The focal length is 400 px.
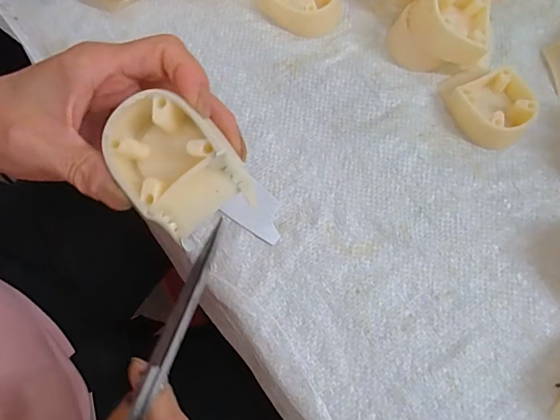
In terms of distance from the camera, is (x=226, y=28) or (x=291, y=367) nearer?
(x=291, y=367)

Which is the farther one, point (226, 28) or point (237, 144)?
point (226, 28)

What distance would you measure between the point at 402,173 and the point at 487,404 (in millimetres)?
156

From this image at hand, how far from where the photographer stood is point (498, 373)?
0.25 metres

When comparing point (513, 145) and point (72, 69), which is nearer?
point (72, 69)

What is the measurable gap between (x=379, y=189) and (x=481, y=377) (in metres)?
0.14

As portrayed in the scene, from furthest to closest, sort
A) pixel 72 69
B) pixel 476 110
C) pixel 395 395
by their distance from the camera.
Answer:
pixel 476 110
pixel 395 395
pixel 72 69

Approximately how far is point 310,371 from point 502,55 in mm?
272

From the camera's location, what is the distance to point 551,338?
0.840ft

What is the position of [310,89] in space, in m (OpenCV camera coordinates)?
(0.023, -0.089, 0.292)

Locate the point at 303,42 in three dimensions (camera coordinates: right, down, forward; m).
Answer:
(0.018, -0.126, 0.300)

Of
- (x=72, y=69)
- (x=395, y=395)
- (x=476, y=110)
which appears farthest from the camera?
(x=476, y=110)

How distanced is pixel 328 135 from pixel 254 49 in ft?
0.28

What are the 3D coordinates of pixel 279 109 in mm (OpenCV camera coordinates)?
(0, -73, 288)

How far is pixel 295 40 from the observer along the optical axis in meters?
0.30

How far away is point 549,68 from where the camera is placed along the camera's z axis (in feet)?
1.00

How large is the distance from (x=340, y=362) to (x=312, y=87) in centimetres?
19.1

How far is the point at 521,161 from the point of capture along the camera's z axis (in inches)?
11.19

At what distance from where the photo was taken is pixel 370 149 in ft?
0.93

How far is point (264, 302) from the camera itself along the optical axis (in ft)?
0.84

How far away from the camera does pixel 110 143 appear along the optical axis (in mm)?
175

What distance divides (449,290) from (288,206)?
121 mm

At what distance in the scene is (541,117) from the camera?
0.29 m
